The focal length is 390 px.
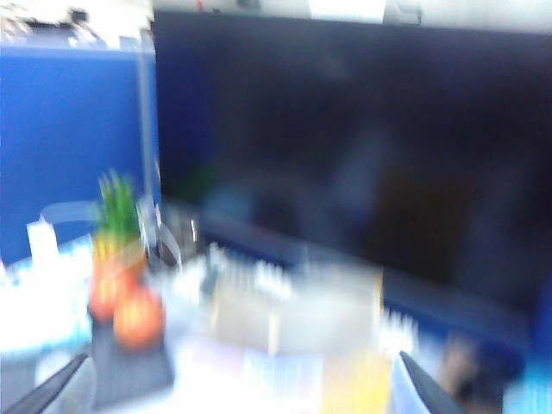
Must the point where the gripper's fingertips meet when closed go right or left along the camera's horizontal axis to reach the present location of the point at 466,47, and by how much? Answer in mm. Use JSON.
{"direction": "right", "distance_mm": 197}

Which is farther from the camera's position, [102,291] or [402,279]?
[102,291]

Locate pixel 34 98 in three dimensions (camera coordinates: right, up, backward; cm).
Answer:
(-42.8, 18.6, -68.5)

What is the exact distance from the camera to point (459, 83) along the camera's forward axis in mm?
415

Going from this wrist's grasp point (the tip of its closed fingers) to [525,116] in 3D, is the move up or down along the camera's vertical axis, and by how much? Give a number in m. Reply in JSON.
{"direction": "up", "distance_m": 0.127}

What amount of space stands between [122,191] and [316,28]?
0.448 meters

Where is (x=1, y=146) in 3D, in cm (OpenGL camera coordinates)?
(-47.5, 10.1, -66.8)

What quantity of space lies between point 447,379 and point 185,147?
543 mm

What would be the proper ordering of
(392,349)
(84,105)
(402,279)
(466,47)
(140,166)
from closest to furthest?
(466,47) < (402,279) < (392,349) < (84,105) < (140,166)

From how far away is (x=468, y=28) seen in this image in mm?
397

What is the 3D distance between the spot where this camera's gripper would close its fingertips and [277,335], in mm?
270

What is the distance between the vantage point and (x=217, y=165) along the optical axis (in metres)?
0.631

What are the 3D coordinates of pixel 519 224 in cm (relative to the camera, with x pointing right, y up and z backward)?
(26.2, -2.1, -43.3)

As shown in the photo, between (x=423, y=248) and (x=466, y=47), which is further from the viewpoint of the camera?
(x=423, y=248)

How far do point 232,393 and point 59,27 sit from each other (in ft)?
5.888

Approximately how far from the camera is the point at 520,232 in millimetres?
436

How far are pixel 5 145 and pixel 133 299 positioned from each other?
1.176 ft

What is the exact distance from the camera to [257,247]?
811 millimetres

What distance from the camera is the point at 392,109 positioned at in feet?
1.506

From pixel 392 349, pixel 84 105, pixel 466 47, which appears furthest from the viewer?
pixel 84 105

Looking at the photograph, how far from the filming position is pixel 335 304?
0.346 metres

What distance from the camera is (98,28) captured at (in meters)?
1.792

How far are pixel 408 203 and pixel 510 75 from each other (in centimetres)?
17.4

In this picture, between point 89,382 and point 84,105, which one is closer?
point 89,382

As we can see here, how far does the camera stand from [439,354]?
0.663m

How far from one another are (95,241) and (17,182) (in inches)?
6.62

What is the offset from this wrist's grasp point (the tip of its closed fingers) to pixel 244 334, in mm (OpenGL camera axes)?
(-25, -81, -267)
